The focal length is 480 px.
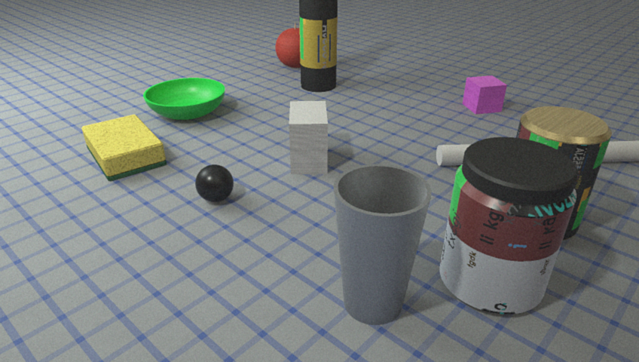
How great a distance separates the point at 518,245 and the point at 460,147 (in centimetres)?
24.6

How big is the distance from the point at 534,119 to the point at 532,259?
0.474 ft

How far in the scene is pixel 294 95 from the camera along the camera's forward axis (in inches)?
30.35

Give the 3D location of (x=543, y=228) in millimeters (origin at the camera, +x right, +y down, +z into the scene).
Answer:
(152, 32, 323)

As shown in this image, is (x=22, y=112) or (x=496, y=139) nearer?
(x=496, y=139)

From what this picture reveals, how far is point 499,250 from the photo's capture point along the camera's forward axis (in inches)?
13.24

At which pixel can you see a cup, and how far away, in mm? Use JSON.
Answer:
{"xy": [378, 237], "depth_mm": 309}

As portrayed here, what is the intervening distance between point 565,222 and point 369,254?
141 millimetres

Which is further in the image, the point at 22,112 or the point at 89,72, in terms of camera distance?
the point at 89,72

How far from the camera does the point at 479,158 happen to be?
0.34 m

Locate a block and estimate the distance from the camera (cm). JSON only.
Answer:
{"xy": [308, 137], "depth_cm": 53.2}

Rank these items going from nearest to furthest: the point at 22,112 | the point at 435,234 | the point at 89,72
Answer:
the point at 435,234 → the point at 22,112 → the point at 89,72

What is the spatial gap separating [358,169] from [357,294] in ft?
0.30

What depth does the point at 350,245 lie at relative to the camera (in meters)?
0.33

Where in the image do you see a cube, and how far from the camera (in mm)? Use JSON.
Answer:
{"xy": [484, 94], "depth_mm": 691}

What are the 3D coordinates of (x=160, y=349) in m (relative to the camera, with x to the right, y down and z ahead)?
(-0.115, 0.122, 0.344)

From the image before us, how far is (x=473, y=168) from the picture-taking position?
1.094 feet

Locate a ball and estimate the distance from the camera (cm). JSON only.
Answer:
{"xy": [214, 183], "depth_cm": 48.2}

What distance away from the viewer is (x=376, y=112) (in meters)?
0.71

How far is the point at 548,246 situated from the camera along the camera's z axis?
13.21 inches

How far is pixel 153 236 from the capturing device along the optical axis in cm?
45.7
